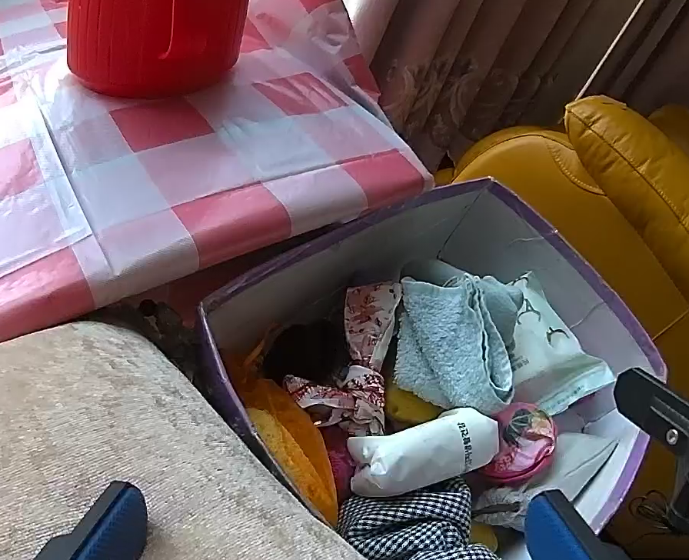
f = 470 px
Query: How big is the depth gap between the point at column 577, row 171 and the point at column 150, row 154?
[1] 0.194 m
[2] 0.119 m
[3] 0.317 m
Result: 3
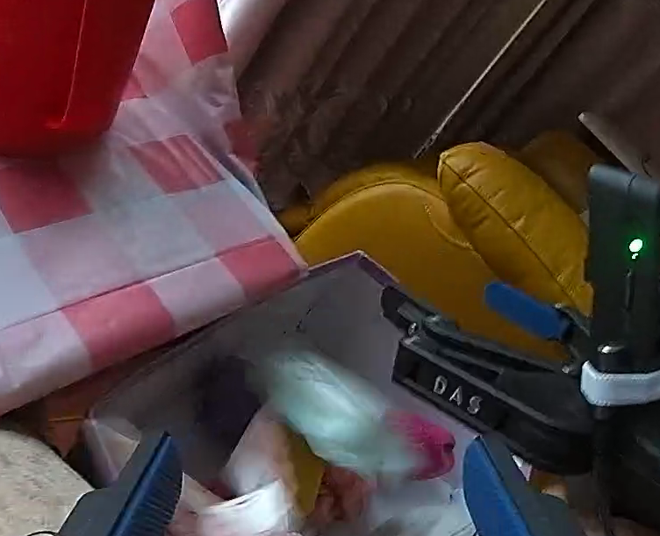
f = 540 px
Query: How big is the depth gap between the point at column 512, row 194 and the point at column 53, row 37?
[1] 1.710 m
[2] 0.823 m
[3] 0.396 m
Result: 3
